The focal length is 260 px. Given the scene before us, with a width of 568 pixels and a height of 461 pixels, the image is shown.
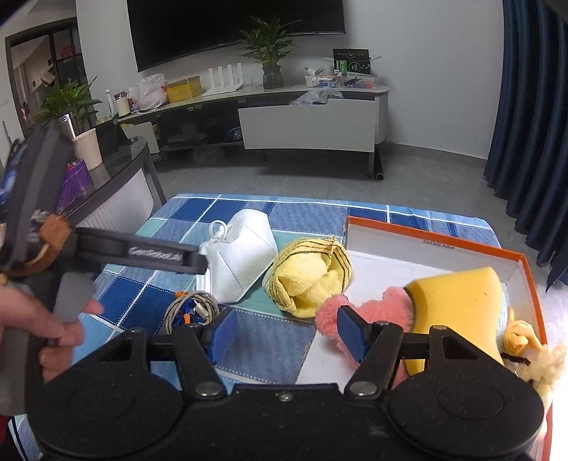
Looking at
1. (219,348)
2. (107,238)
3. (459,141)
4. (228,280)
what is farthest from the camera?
(459,141)

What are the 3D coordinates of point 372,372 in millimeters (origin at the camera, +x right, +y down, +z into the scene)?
(23, 33, 63)

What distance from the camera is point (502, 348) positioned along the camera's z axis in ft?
0.530

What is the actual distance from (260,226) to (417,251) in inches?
7.37

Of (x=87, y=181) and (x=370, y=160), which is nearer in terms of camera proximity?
(x=87, y=181)

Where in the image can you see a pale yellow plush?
(536, 351)

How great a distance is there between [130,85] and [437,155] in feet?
7.305

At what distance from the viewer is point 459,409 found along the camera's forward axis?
0.041m

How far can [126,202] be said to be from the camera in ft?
2.019

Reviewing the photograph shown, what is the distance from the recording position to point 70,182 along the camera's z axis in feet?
1.370

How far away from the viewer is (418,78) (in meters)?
1.102

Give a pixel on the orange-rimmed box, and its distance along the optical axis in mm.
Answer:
[437,244], 264 mm

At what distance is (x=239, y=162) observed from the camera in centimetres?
152.4

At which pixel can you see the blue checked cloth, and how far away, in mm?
(248, 333), 252 mm

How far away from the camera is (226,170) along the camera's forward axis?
146.9 centimetres

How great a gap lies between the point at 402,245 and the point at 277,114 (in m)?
0.970

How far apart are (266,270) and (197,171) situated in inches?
54.99

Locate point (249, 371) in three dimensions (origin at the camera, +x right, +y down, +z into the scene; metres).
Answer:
(-0.033, 0.110, 0.221)

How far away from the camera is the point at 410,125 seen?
1315mm

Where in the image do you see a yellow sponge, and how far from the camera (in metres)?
(458, 305), 0.142 metres

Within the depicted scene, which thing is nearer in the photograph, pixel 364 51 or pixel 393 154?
pixel 364 51
